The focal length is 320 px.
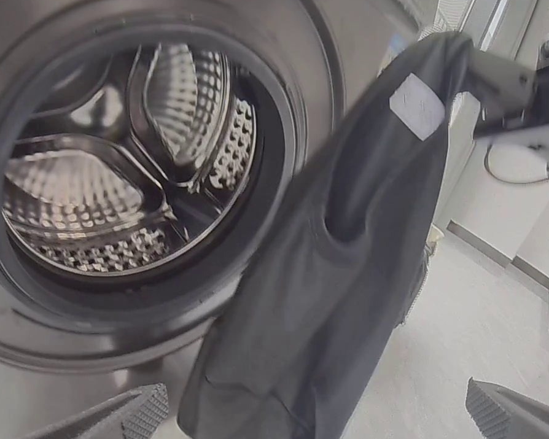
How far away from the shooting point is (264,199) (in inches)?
16.20

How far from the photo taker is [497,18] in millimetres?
1585

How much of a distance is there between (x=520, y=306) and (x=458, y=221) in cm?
88.8

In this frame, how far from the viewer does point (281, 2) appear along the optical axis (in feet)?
0.82

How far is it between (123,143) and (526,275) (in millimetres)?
2905

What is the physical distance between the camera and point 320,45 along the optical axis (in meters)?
0.30

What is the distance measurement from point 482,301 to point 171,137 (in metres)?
1.68

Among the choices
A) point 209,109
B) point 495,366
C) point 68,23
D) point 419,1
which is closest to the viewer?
point 68,23

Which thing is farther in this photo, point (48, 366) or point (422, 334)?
point (422, 334)

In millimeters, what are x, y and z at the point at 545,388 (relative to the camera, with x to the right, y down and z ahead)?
(1088, 697, 918)

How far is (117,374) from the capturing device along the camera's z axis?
369mm

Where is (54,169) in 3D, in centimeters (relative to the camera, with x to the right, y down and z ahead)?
(-36.1, -8.2, 47.0)

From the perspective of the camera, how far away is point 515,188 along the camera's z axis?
1.96 meters

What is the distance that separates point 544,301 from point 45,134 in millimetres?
2769

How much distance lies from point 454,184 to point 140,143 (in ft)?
7.48

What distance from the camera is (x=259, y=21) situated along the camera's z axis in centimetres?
25.5

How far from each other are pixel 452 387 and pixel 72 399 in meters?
0.99

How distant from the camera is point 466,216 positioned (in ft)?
7.36

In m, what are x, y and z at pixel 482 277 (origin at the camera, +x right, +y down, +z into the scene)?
(1.329, 0.371, 1.767)

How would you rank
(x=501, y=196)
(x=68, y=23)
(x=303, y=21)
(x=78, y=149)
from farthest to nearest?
1. (x=501, y=196)
2. (x=78, y=149)
3. (x=303, y=21)
4. (x=68, y=23)

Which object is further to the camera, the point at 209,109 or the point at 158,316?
the point at 209,109

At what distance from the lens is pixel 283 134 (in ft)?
1.15

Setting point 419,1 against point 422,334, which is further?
point 422,334
